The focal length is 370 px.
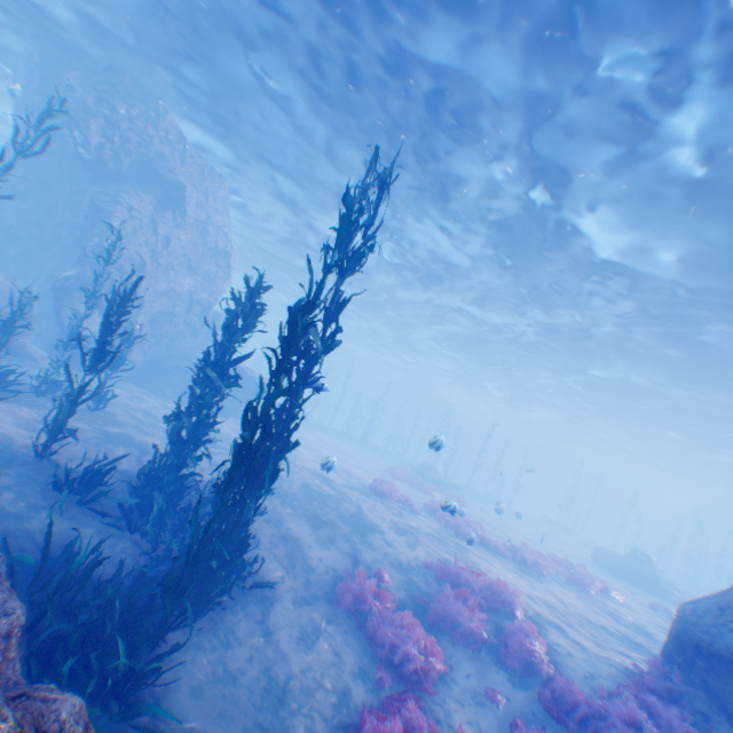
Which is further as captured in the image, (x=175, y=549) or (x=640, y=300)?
(x=640, y=300)

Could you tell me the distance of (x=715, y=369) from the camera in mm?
19656

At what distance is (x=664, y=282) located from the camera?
1479 cm

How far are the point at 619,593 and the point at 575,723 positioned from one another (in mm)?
12554

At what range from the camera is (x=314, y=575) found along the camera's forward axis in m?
8.79

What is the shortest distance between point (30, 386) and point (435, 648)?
1333cm

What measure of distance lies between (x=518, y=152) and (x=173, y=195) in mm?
15952

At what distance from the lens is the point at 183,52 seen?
13492 millimetres

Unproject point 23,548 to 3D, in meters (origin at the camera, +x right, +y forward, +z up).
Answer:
(-5.13, 5.48, -2.71)

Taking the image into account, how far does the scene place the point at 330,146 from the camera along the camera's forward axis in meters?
15.1

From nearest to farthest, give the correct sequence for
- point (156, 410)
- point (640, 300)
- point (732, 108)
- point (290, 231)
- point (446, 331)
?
point (732, 108), point (156, 410), point (640, 300), point (290, 231), point (446, 331)

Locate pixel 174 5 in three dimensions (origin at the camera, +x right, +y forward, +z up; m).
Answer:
(-6.15, 11.74, 11.58)

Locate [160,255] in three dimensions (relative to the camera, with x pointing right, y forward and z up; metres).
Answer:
(-10.20, 18.19, 5.48)

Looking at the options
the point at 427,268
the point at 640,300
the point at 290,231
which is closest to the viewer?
the point at 640,300

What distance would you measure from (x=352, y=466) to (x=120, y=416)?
13.5 meters

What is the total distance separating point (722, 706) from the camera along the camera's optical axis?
252 inches

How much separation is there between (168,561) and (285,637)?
260 cm

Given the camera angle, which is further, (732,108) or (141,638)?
(732,108)

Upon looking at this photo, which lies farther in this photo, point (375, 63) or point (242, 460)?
point (375, 63)

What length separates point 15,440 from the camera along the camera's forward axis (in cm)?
735

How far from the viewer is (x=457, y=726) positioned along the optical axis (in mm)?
5938

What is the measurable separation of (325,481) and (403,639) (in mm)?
8114

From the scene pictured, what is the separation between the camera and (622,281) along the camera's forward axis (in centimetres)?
1580
